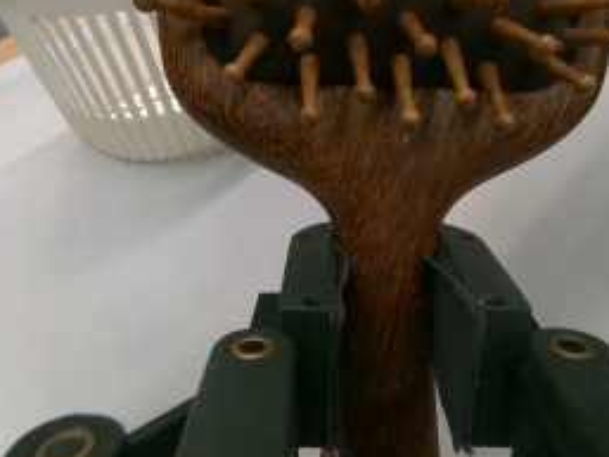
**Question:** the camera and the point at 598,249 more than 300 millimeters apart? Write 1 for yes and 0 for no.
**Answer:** 0

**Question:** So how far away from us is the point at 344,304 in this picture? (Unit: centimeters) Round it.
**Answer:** Somewhere near 9 centimeters.

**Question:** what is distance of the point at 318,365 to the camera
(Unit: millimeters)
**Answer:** Somewhere near 75 millimeters.

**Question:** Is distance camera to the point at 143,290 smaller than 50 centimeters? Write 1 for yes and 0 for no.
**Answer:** 1

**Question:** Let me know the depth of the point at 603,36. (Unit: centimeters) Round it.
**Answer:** Maybe 8 centimeters.

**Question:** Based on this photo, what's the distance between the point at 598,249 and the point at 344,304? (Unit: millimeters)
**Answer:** I'd say 157 millimeters.

